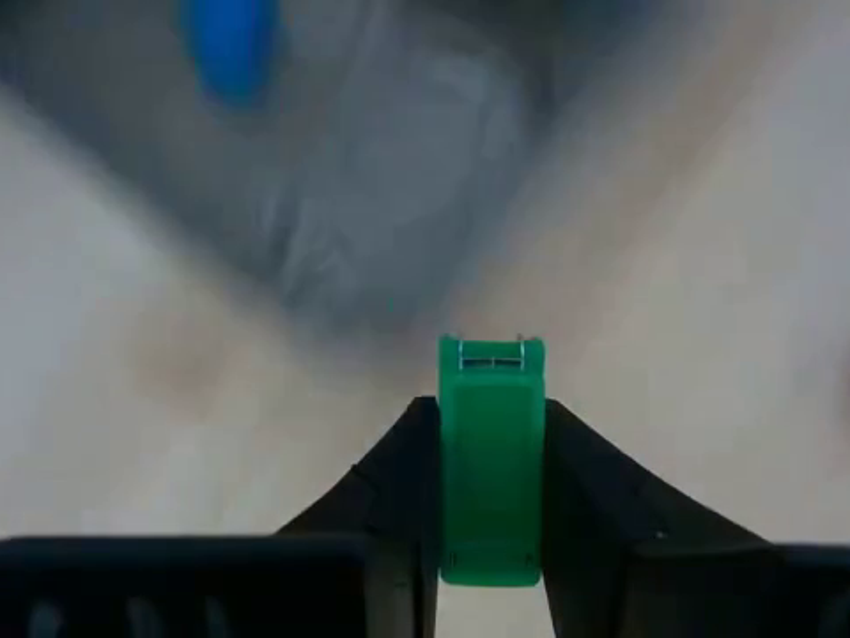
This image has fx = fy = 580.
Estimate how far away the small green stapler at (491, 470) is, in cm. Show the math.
Real size ~ 3.7 cm
Endpoints: (491, 341), (491, 585)
Size in pixels = 585 - 341 = 244 px
Depth = focal length * real size / size in pixels = 580 * 3.7 / 244 = 8.8 cm
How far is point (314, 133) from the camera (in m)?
0.200
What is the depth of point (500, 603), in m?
0.208
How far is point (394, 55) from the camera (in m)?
0.203
